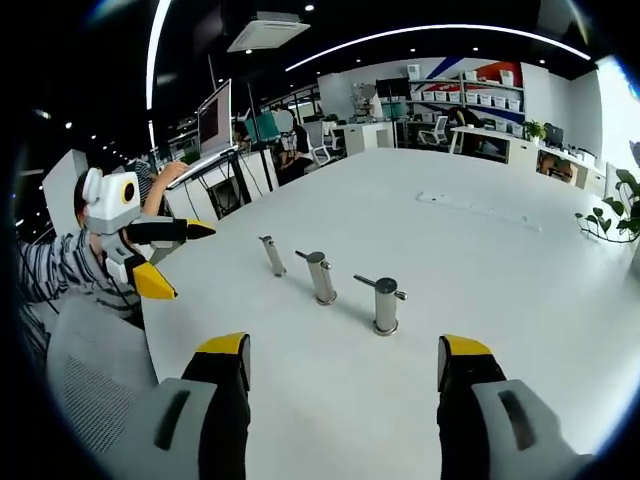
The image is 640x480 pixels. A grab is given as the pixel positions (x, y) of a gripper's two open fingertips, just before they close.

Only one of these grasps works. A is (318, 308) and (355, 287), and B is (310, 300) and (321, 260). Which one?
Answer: B

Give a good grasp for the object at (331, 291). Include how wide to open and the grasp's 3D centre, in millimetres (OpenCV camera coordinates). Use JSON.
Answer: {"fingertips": [[297, 275], [353, 282]], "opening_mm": 68, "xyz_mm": [-10, 38, 231]}

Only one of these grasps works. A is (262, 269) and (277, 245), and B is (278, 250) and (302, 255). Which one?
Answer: A

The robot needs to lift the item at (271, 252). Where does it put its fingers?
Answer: [[262, 265], [282, 248]]

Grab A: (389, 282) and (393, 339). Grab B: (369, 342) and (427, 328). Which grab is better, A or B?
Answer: A

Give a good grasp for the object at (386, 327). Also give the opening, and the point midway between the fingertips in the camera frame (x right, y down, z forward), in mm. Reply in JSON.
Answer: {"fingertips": [[356, 306], [423, 309]], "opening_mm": 65, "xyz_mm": [53, 60, 186]}

